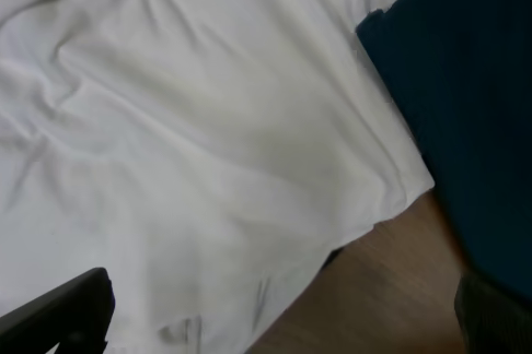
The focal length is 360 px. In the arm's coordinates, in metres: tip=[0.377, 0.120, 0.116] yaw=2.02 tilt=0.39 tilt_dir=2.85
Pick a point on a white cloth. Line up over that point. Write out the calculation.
White cloth: pixel (157, 127)
Spot straight below the gripper: (234, 188)
Gap right in the picture ≈ -0.039 m
Gap up in the picture ≈ 0.034 m
Picture right, in the arm's axes = (cos(yaw), sin(yaw)) = (cos(2.02), sin(2.02)) = (-0.434, 0.901)
Picture up, in the arm's axes = (-sin(yaw), cos(yaw)) = (-0.901, -0.434)
Move = gap right × picture right + gap up × picture up = -0.039 × (-0.434, 0.901) + 0.034 × (-0.901, -0.434) = (-0.014, -0.050) m
Target = tip + move = (0.377, 0.120) + (-0.014, -0.050) = (0.363, 0.070) m
Distance to move = √((-0.014)² + (-0.050)²) = 0.052 m
Already lined up (within 0.02 m)? 0.052 ≥ 0.02, so no
